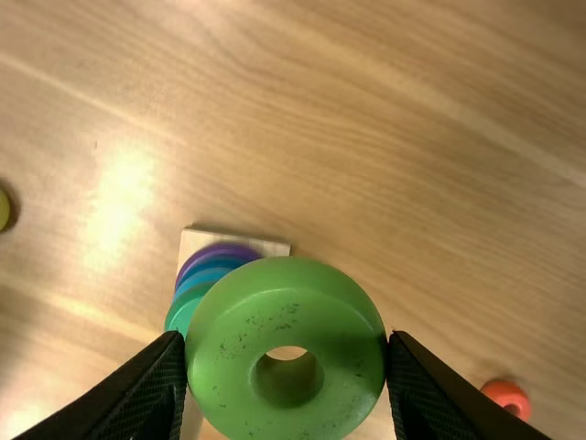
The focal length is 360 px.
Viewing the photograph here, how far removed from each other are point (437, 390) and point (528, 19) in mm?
317

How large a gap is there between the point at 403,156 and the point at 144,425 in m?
0.261

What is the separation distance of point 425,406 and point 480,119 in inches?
10.72

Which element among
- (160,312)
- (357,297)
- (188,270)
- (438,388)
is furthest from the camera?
(160,312)

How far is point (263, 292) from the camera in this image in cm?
8.1

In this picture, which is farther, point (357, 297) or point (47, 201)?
point (47, 201)

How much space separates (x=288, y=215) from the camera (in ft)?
0.947

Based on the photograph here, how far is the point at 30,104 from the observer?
0.265 m

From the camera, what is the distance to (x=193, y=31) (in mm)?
261

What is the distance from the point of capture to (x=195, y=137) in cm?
27.4

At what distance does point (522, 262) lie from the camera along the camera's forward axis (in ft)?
0.998

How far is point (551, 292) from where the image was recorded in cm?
31.0

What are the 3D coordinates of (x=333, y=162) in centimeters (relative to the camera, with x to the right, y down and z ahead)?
(3.7, -4.7, 28.2)

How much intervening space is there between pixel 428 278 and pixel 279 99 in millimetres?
192

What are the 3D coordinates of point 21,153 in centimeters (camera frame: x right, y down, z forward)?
(-20.6, -5.3, 27.2)

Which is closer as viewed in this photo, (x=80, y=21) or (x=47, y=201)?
(x=80, y=21)

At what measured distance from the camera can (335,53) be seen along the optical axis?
0.267 metres
